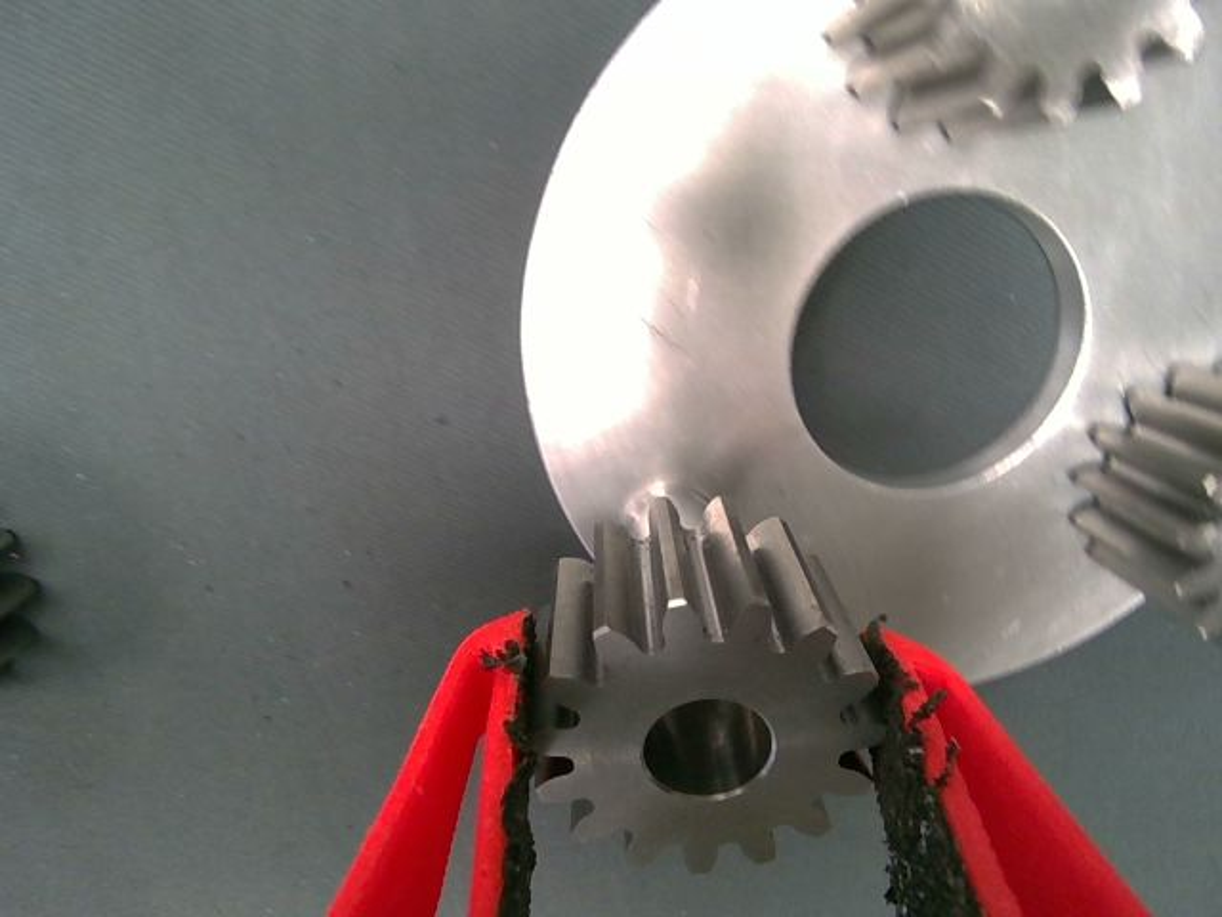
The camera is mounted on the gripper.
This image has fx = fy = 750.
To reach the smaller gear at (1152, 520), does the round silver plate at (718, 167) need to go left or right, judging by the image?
Right
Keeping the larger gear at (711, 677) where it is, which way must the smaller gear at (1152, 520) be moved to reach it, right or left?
Left
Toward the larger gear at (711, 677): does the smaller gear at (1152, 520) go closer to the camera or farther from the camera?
Closer
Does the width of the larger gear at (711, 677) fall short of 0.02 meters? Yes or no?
No
